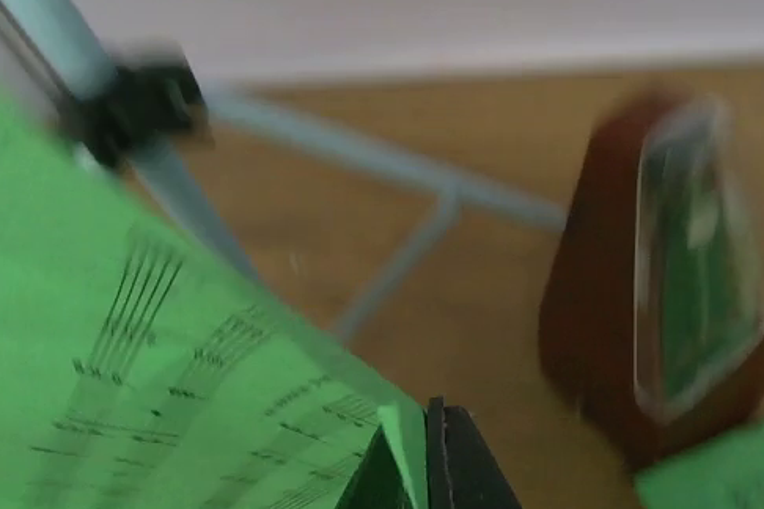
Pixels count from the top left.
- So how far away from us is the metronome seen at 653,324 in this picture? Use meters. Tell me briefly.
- Relative to the camera, the metronome seen at 653,324 sits at a depth of 0.27 m.
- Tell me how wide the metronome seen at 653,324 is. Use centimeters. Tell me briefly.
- To grasp the metronome seen at 653,324, the gripper must open about 10 cm.
